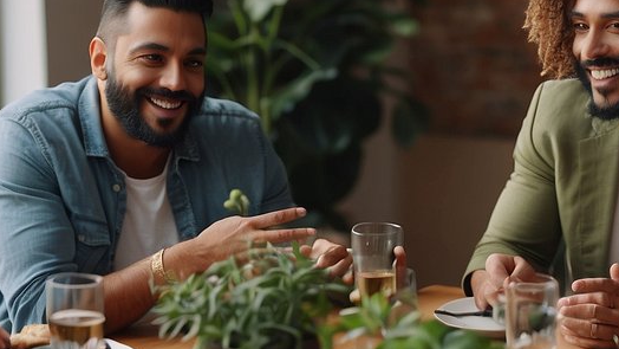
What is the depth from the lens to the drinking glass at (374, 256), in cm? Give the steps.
Edges: (368, 222), (368, 298)
True span across the view ~ 11.0 cm
Span in the image = 298 - 222 = 76 px
Focal length ~ 1480 px
Distance from the camera = focal length * true span / span in the image = 1480 * 11.0 / 76 = 214.2 cm
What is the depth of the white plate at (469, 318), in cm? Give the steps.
Edges: (434, 310), (505, 328)
True span across the view ~ 11.4 cm
Span in the image = sqrt((505 - 434)**2 + (328 - 310)**2) = 73 px
Distance from the camera = focal length * true span / span in the image = 1480 * 11.4 / 73 = 231.1 cm
